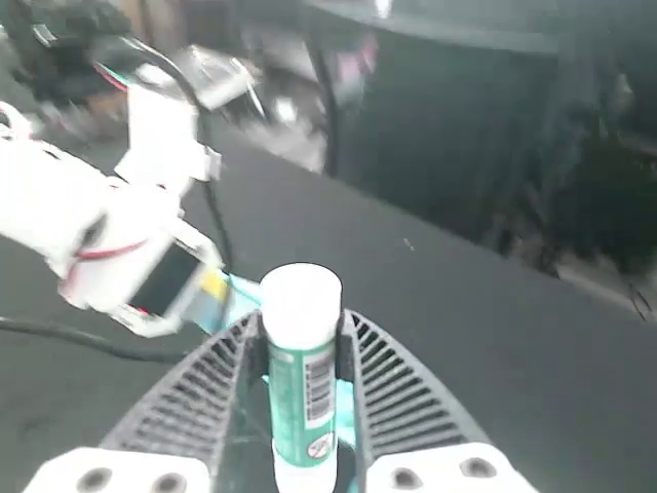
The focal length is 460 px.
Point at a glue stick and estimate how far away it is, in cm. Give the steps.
Location: (300, 359)
Edges: (268, 377), (336, 377)
Span in pixels = 336 - 268 = 68 px
Real span ≈ 1.9 cm
Depth = focal length · real span / span in pixels = 460 · 1.9 / 68 = 12.9 cm
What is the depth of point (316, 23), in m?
0.73
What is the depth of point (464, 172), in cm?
74.4
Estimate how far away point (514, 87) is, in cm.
63.3
